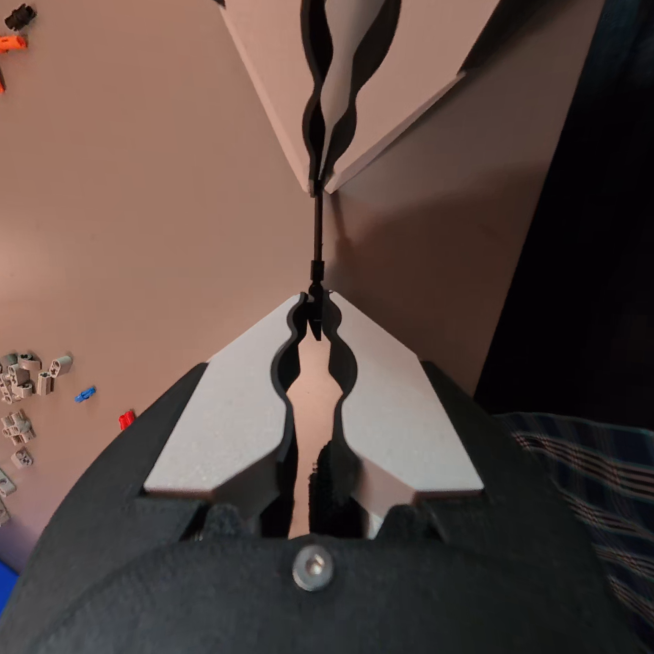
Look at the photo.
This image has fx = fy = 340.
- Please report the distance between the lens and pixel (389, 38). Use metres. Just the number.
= 0.081
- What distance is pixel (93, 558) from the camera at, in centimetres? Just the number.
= 5.2
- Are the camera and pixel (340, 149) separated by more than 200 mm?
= No.
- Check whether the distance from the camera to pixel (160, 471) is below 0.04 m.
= No.
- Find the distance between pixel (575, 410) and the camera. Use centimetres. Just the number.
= 12.8
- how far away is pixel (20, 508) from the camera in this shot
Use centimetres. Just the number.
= 29.5
